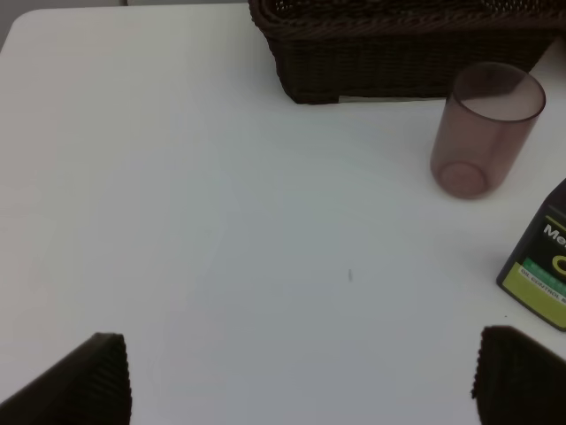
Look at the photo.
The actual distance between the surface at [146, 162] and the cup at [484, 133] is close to 30.0 cm.
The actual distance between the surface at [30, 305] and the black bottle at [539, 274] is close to 37.2 cm.
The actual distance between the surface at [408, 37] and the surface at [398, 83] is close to 6.2 cm.
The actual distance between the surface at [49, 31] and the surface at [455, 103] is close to 49.7 cm.
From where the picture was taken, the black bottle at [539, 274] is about 37.8 cm away.
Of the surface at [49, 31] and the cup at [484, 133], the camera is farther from the surface at [49, 31].
